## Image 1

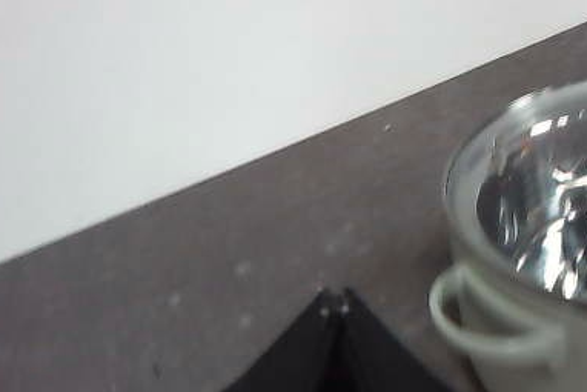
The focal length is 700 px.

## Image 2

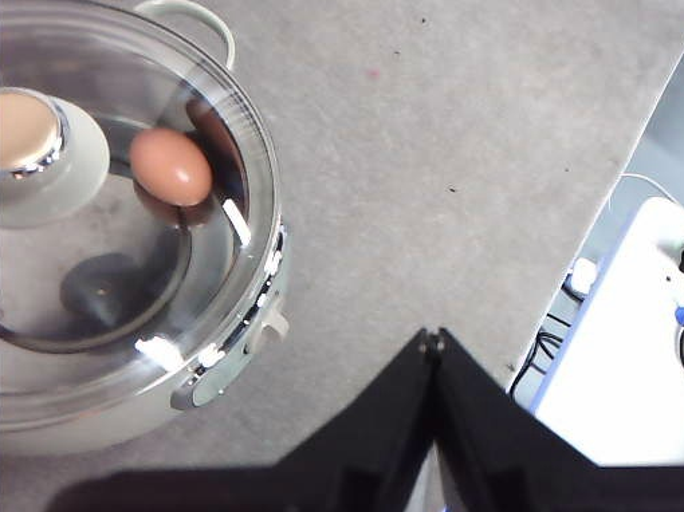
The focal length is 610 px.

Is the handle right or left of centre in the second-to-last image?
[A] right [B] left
A
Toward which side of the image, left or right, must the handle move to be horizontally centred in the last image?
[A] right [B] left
A
